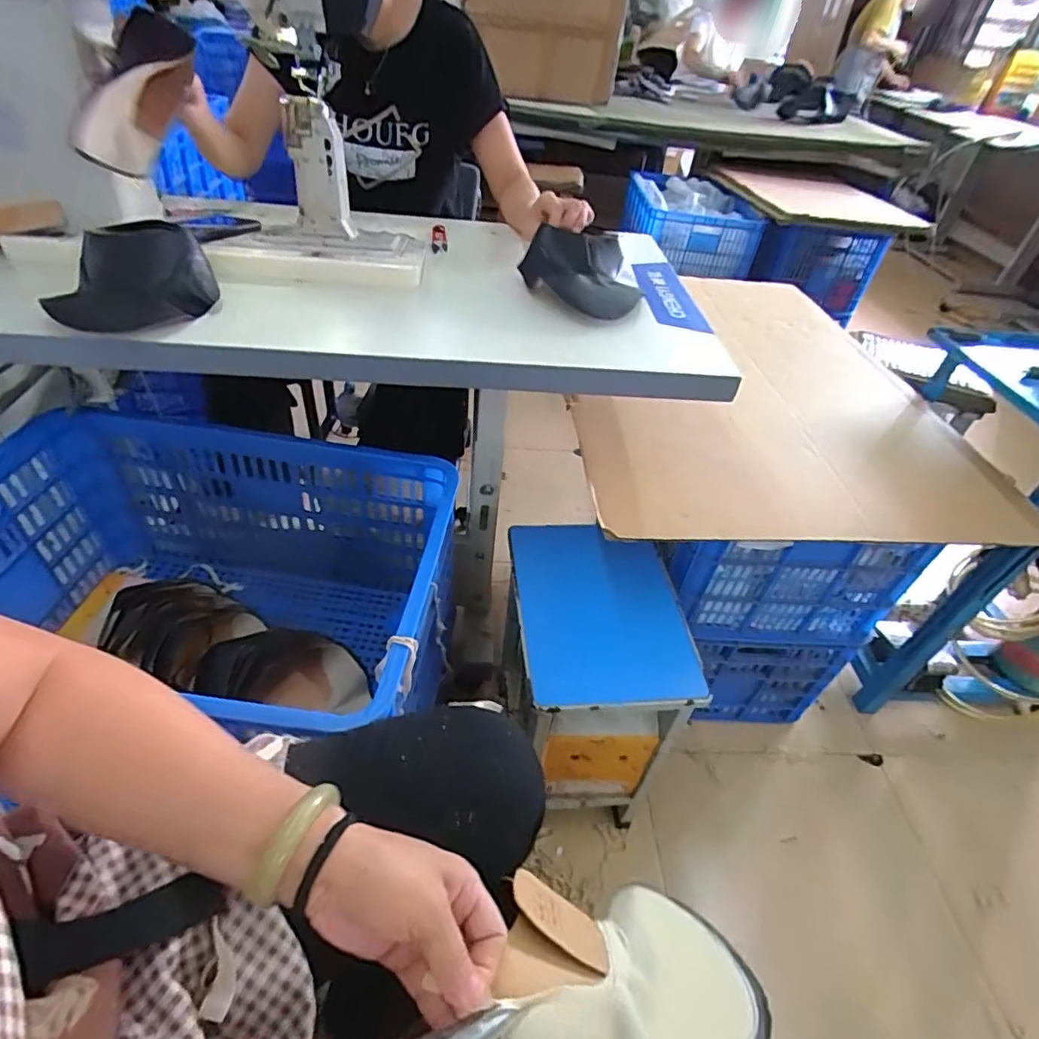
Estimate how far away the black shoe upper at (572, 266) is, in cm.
83.0
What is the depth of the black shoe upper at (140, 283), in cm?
67.8
